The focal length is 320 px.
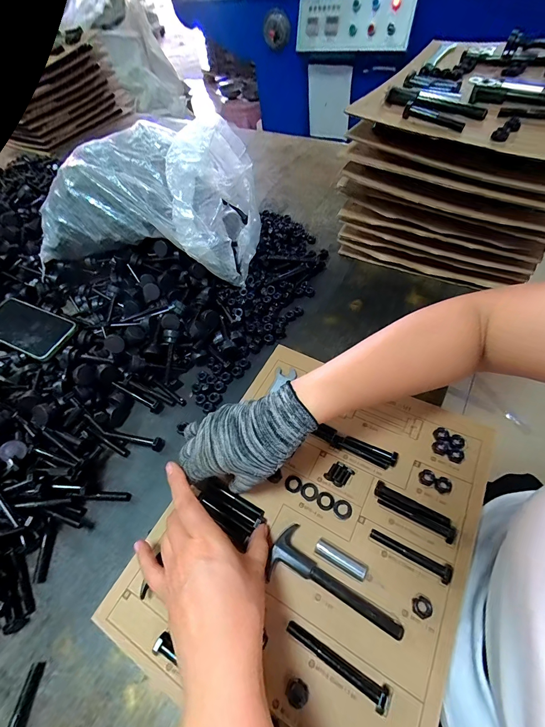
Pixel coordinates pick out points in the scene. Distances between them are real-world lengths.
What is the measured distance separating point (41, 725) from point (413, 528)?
1.241 feet

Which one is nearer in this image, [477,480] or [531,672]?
[531,672]

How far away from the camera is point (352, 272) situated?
57.4cm

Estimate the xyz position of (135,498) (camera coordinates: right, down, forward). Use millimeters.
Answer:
(-164, 161, 383)

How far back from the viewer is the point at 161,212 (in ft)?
1.648

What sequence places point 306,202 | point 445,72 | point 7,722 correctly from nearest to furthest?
point 7,722, point 445,72, point 306,202

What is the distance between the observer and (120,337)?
44.0cm

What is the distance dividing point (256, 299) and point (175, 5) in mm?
1827

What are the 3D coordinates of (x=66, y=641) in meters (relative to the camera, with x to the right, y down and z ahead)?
(-0.199, 0.269, 0.309)

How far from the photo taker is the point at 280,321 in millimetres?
510

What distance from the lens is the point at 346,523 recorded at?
1.125ft

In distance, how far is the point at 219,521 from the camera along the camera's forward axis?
348 millimetres

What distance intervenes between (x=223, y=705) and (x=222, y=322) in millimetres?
412

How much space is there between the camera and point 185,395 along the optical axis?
0.450m

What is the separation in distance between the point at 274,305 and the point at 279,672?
0.442m

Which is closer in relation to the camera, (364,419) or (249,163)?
(364,419)

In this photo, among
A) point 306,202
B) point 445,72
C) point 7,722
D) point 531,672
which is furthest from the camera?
point 306,202

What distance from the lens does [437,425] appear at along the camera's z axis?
390 millimetres

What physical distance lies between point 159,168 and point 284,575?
22.45 inches

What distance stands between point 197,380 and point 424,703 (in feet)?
1.299

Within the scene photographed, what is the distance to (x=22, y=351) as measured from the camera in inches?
19.15

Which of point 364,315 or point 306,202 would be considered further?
point 306,202

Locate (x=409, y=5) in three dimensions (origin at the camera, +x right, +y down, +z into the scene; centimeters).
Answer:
(43.1, -112.7, 100.6)
